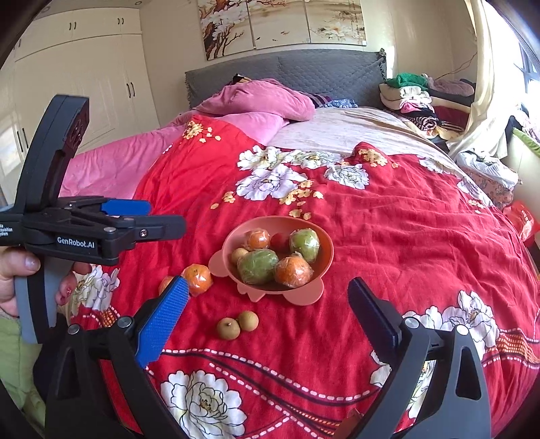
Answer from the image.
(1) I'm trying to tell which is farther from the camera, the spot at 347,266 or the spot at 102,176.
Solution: The spot at 102,176 is further.
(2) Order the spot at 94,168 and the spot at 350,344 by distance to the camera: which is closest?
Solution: That would be the spot at 350,344.
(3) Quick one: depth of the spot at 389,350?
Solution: I'd estimate 59mm.
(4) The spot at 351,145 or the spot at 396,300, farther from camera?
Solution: The spot at 351,145 sits farther back.
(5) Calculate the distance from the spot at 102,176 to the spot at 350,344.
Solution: About 610mm, straight-line.
